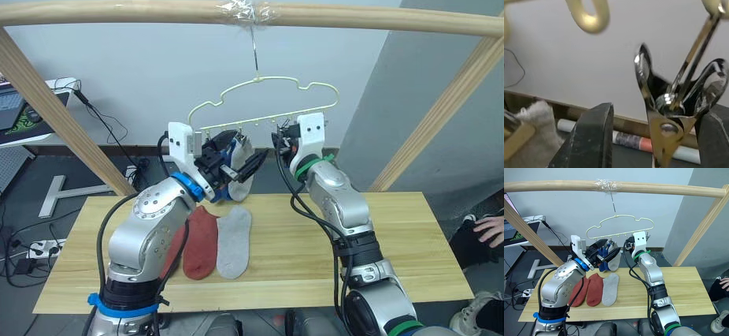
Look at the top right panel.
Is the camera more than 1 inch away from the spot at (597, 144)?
yes

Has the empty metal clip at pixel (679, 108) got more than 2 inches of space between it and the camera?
yes

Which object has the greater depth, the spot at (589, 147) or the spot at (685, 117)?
spot at (685, 117)

